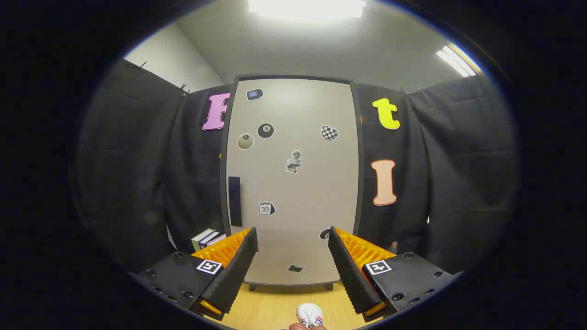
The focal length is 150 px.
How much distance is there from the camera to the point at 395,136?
82.0 centimetres

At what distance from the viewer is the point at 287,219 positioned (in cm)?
38.2

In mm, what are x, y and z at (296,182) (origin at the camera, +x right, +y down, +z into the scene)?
(-3, 33, 383)

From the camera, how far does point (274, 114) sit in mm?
384

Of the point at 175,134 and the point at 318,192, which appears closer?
the point at 318,192

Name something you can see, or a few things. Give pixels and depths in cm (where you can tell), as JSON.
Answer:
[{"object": "wooden floor", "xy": [275, 307]}, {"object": "closed shoe cabinet door", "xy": [293, 184], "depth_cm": 38.2}, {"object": "white shoe", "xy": [310, 315]}]

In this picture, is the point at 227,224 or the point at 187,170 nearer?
the point at 227,224

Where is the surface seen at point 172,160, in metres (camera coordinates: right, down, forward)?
(-0.930, -0.093, 0.835)

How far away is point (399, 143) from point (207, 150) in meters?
1.293

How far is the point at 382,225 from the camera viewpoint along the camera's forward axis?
0.794 m

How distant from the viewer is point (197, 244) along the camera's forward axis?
560mm

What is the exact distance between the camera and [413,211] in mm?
768

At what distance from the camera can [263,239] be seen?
14.94 inches

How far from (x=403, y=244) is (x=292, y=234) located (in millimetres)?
938

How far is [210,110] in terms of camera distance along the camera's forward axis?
2.997 ft

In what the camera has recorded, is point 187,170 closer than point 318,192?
No

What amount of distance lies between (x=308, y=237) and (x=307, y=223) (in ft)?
0.177

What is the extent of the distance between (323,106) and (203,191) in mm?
921
